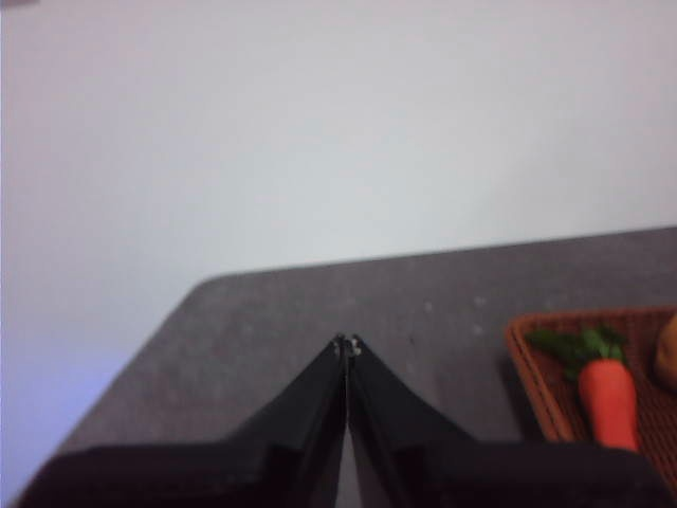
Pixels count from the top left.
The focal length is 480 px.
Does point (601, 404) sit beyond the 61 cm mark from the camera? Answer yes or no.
no

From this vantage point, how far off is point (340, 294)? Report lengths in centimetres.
70.5

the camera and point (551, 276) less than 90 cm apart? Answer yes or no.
yes

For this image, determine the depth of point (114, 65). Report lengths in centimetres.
71.2

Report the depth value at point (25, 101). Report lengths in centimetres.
72.7

